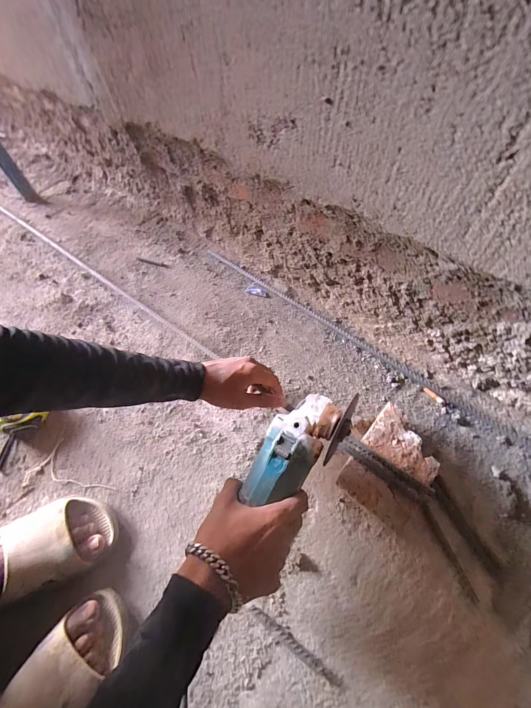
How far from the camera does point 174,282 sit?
0.67 m

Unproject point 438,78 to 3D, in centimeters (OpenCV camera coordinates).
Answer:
(14.9, -23.8, 26.2)

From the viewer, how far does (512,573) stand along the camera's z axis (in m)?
0.39

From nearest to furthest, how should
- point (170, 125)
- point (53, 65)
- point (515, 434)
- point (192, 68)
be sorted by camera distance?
1. point (192, 68)
2. point (515, 434)
3. point (170, 125)
4. point (53, 65)

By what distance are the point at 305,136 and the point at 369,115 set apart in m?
0.09

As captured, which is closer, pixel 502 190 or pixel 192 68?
pixel 502 190

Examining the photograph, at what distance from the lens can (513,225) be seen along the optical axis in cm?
30.1

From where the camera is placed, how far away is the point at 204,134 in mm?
479

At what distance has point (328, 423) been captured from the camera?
14.05 inches

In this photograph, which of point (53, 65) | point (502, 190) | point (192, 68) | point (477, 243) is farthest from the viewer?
point (53, 65)

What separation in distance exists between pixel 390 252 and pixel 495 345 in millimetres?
195

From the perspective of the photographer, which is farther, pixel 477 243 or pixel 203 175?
pixel 203 175

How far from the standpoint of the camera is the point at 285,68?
0.34 m

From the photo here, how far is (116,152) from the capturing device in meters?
0.73

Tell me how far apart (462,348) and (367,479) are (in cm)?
24.8

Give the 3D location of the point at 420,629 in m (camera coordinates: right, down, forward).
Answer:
(0.187, 0.332, 0.367)

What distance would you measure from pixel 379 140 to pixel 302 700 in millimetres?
624

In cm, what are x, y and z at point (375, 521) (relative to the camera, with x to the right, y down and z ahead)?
(15.2, 23.2, 41.9)

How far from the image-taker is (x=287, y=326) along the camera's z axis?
0.60 meters

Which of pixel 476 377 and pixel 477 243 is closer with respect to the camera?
pixel 477 243

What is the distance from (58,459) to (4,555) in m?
0.14

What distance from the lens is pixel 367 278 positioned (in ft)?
1.61

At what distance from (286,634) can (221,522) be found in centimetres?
18.3
